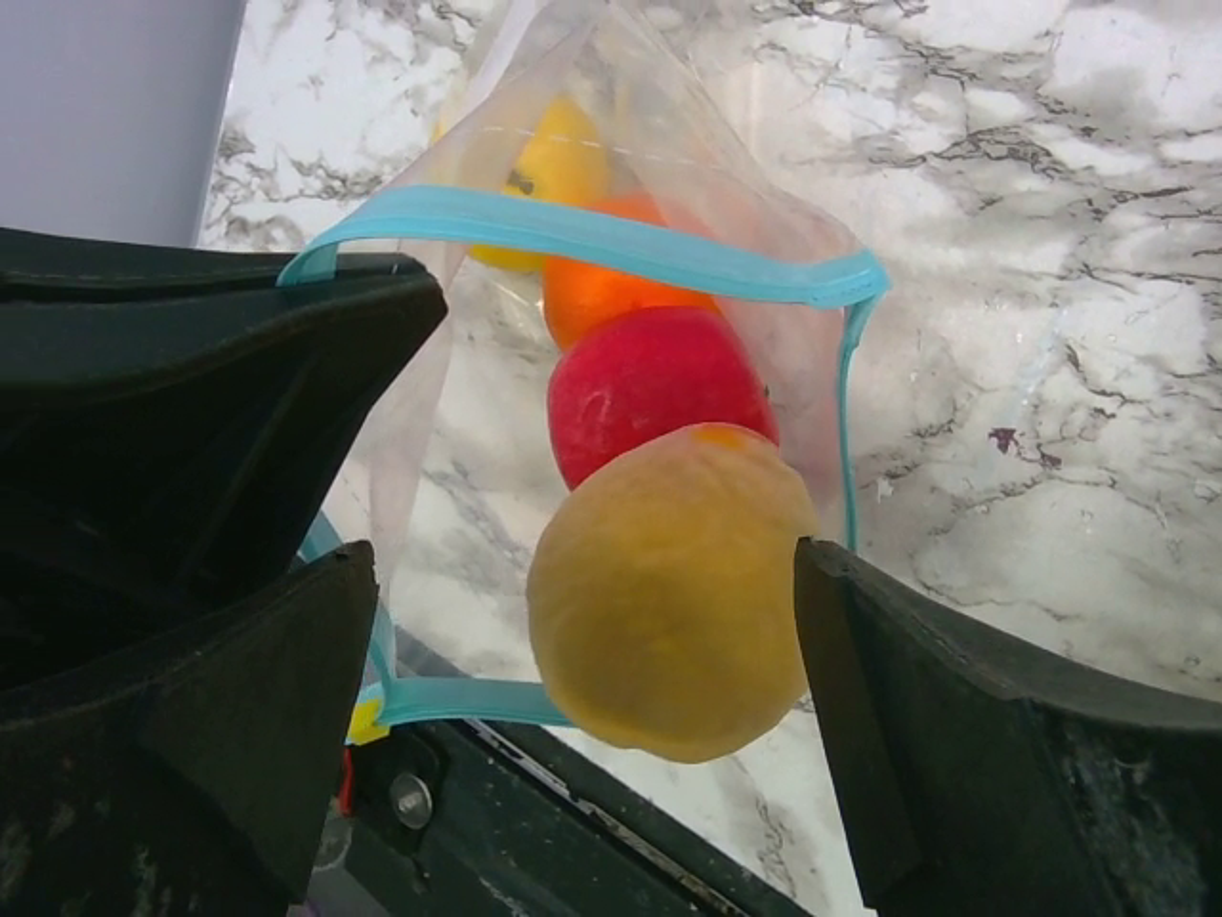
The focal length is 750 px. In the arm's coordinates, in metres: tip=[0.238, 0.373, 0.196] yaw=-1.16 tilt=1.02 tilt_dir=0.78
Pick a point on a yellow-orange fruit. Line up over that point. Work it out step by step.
Yellow-orange fruit: at (669, 593)
Spot straight below the gripper: (612, 558)
Error right in the picture ≈ 0.011 m
Error up in the picture ≈ -0.008 m
Picture right, in the arm's axes = (cos(yaw), sin(yaw)) = (cos(-1.16), sin(-1.16)) = (0.399, -0.917)
Picture up, in the arm's axes = (-sin(yaw), cos(yaw)) = (0.917, 0.399)
Move = error right * picture right + error up * picture up = 0.011 * (0.399, -0.917) + (-0.008) * (0.917, 0.399) = (-0.003, -0.013) m
New position = tip + move = (0.238, 0.373) + (-0.003, -0.013) = (0.235, 0.360) m
Length of the move = sqrt((-0.003)^2 + (-0.013)^2) = 0.013 m
Already lined up (within 0.02 m)? 0.013 < 0.02, so yes
